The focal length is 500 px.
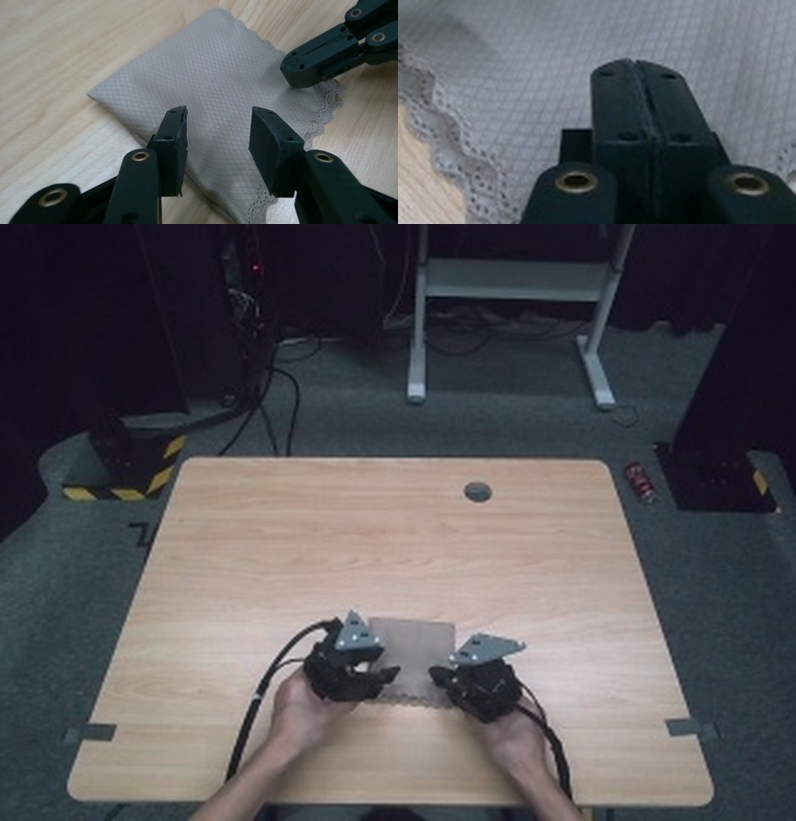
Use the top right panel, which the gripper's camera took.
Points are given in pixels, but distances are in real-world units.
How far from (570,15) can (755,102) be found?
54mm

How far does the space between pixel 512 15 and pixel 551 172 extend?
77 millimetres

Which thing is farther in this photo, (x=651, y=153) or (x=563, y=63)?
(x=563, y=63)

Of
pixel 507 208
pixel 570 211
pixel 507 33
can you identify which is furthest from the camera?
pixel 507 33

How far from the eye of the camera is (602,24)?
0.443 feet

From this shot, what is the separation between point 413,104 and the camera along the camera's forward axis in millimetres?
128

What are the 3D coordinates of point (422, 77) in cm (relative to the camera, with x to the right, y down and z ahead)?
(-4.6, -0.9, 13.2)

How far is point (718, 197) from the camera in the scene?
0.067m

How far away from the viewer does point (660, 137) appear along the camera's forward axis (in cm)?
7.6

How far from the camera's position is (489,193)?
116 millimetres

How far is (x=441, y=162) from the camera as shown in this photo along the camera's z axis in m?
0.120

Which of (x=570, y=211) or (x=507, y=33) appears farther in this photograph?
(x=507, y=33)

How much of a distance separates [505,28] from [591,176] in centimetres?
7.7

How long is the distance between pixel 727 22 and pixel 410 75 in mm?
86

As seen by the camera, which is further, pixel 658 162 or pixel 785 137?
pixel 785 137

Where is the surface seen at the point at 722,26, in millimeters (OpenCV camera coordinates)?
(34, -23, 134)

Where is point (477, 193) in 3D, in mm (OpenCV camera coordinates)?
(-27, 19, 117)

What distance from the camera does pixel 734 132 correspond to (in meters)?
0.120

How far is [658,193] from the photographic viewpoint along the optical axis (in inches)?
2.95

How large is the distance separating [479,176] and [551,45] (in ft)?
0.130

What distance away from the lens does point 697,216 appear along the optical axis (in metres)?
0.075

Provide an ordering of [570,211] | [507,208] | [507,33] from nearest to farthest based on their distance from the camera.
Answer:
[570,211] → [507,208] → [507,33]
